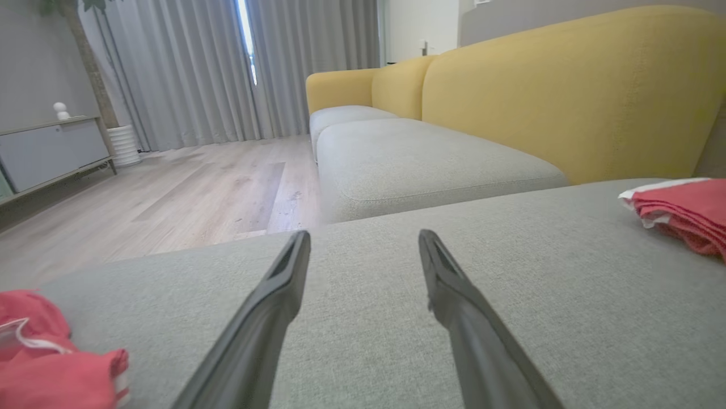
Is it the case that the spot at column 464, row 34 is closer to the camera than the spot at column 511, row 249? no
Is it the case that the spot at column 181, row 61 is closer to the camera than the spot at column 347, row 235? no
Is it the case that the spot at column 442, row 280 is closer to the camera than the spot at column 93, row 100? yes
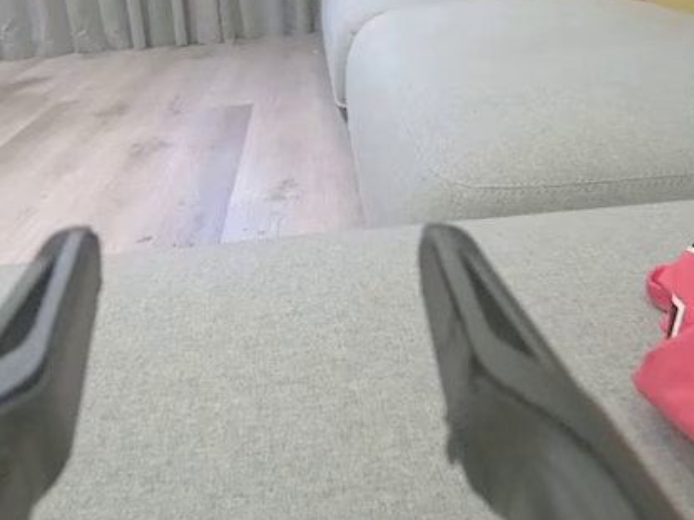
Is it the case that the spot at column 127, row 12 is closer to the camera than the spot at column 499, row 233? no
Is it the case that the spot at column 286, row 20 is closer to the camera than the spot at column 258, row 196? no
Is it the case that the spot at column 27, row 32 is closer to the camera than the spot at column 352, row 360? no
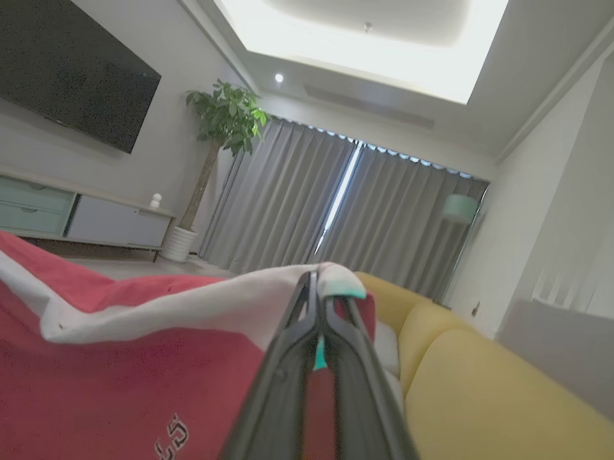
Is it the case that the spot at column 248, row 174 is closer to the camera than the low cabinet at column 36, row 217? no
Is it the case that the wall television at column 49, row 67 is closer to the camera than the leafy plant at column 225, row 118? yes
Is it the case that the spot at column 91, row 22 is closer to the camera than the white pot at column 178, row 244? yes
